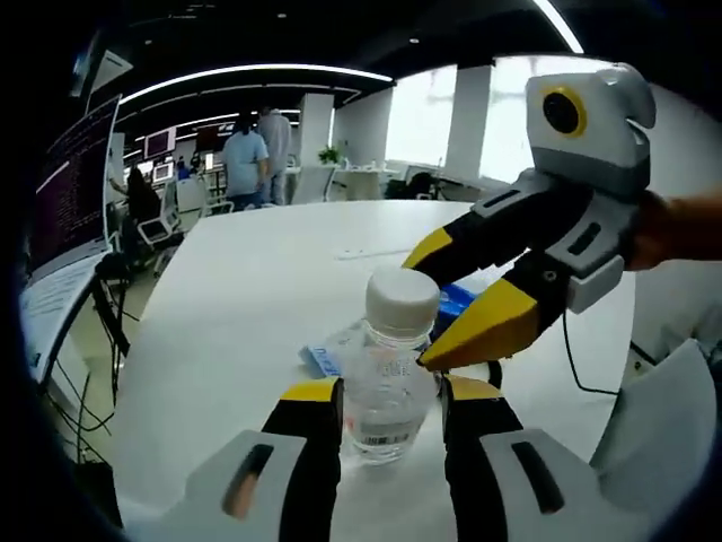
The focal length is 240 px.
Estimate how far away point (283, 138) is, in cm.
211.8
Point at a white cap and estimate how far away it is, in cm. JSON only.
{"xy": [402, 296], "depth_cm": 9.5}
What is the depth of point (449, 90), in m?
2.724
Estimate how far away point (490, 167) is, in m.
2.583
